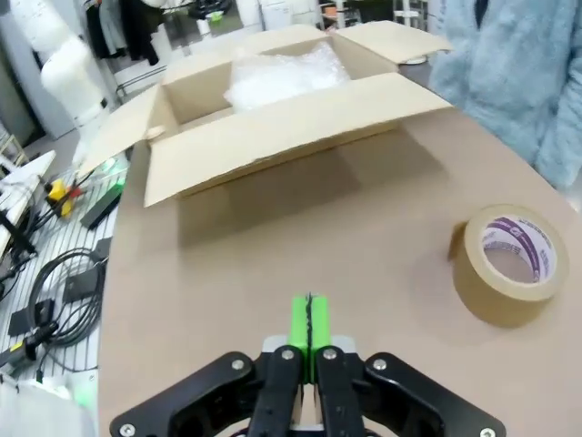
> What distance separates point x=275, y=233 from the camera? (in inches)
Approx. 14.6 in
> From the camera, how far is point x=438, y=257? (in inches)
Approx. 12.1 in
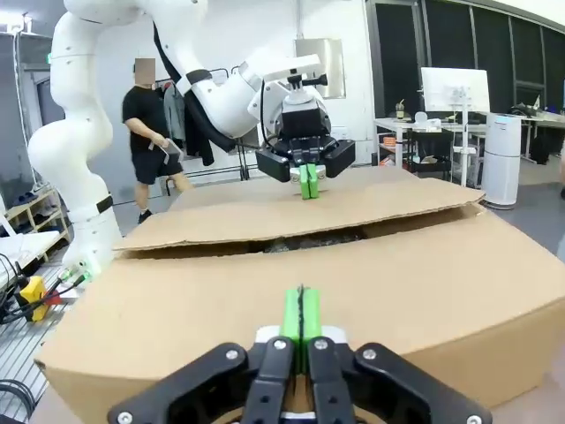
> What distance separates point x=500, y=331 from the camera? (in inches)
Approx. 5.2 in
> From the camera, how far is point x=73, y=21? (in inches)
Approx. 17.6 in
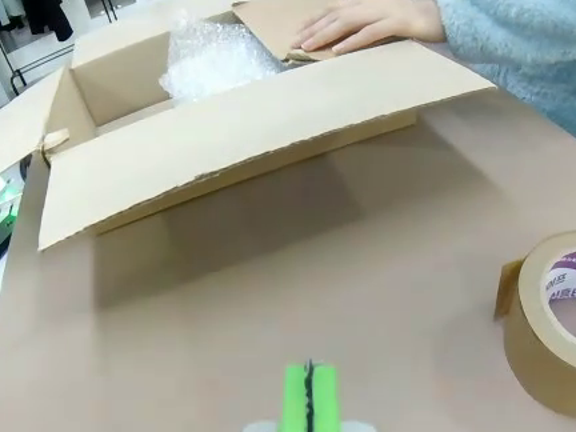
> What distance separates point x=50, y=92 from the camera? (in inches)
Approx. 19.1 in
> From the camera, how far is point x=28, y=412? (in inches)
Approx. 11.7 in
